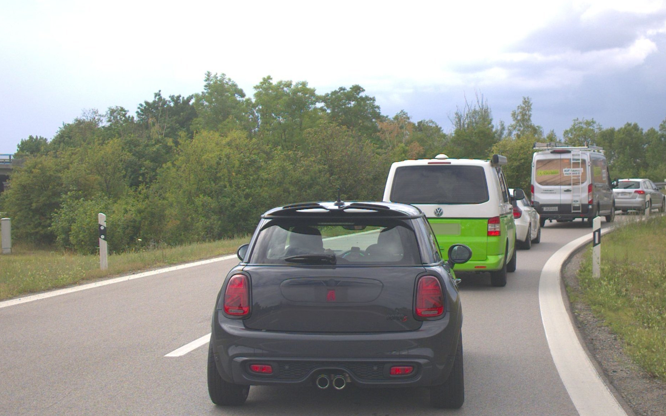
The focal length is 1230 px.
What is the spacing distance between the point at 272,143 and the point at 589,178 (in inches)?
749

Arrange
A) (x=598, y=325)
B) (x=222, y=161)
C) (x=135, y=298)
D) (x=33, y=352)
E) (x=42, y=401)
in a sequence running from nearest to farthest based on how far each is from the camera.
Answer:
1. (x=42, y=401)
2. (x=33, y=352)
3. (x=598, y=325)
4. (x=135, y=298)
5. (x=222, y=161)

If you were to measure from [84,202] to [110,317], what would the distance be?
30570 mm

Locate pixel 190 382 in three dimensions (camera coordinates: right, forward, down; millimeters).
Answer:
(-1114, 9627, 1363)

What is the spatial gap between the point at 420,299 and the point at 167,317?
23.9ft

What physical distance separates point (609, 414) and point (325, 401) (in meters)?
1.93

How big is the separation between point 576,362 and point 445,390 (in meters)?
3.21

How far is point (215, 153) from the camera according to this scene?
161ft

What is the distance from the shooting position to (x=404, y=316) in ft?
25.5

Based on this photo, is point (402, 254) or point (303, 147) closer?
point (402, 254)

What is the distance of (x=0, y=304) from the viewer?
16.0 metres

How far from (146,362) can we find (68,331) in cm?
266

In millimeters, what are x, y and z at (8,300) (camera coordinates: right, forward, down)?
(-4352, 16490, 1234)

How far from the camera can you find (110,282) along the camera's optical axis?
19.7 meters

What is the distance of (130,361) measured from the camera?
1074 cm

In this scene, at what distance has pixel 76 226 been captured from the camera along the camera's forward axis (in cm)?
4381

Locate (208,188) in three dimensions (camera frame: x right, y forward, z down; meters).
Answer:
(-4.97, 49.00, -0.78)

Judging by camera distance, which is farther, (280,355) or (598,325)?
(598,325)

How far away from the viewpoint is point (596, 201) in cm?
3818

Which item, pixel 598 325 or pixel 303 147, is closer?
pixel 598 325

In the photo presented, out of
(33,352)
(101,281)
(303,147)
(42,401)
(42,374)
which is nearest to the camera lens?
(42,401)

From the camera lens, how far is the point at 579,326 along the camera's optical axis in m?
13.5

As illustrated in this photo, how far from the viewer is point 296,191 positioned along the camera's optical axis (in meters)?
48.7
